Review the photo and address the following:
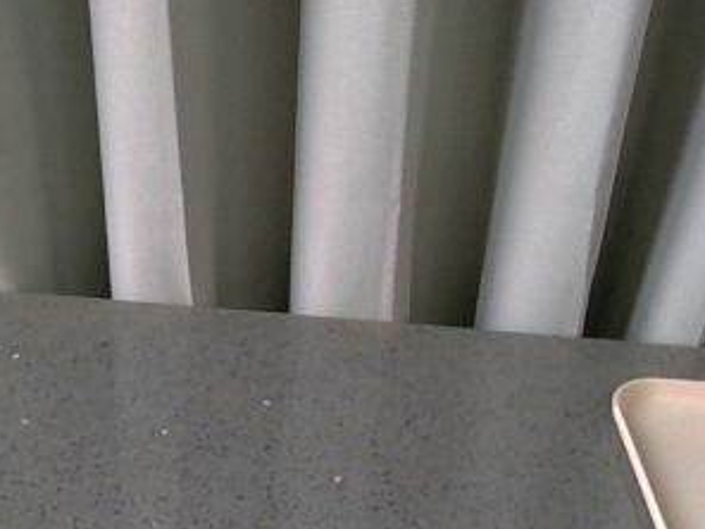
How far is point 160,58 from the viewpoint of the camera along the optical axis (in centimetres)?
57.0

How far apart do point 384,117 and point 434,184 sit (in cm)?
6.9

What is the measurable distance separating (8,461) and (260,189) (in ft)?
0.854

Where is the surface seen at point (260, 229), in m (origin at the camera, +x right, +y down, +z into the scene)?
(-0.065, -0.024, 0.675)

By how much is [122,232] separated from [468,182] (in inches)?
9.23

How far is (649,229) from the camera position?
2.157 feet

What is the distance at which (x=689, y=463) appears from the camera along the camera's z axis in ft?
1.778

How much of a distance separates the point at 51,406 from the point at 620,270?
39.4 cm

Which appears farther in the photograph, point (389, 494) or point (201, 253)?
point (201, 253)

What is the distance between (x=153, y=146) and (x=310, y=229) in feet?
0.383

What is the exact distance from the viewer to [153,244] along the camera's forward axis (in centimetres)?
64.6

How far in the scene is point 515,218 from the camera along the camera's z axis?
638mm

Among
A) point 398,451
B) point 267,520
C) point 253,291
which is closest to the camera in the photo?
point 267,520

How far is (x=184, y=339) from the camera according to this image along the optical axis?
0.626 m

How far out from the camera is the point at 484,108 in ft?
2.048

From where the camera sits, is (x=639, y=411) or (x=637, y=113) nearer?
(x=639, y=411)

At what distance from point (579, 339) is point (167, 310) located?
283 millimetres

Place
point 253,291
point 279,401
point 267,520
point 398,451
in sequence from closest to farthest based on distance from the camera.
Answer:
1. point 267,520
2. point 398,451
3. point 279,401
4. point 253,291

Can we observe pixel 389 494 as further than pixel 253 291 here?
No

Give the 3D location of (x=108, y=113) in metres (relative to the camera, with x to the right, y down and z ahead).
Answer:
(-0.154, -0.095, 0.598)

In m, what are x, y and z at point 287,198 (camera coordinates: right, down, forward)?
(-0.046, -0.045, 0.671)

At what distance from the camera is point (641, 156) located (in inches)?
25.36

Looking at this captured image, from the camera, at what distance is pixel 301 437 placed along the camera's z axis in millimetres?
536
